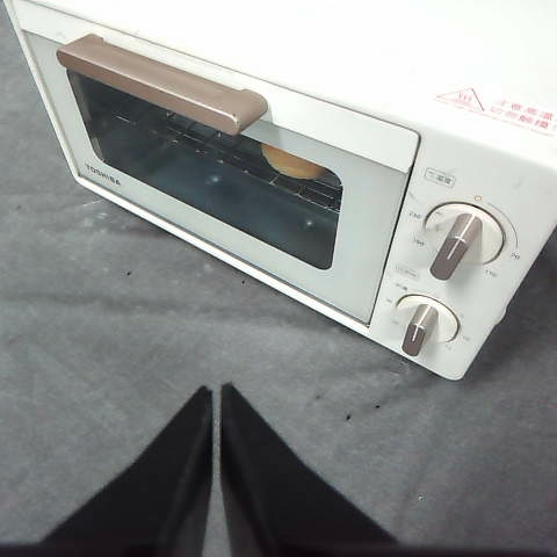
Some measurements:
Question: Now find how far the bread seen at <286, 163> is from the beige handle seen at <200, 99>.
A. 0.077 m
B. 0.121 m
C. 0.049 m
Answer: A

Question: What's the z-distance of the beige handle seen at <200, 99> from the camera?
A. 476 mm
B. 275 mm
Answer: B

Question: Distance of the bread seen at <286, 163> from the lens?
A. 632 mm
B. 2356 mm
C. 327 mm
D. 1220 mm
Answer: C

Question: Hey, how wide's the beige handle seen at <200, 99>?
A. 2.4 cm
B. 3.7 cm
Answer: A

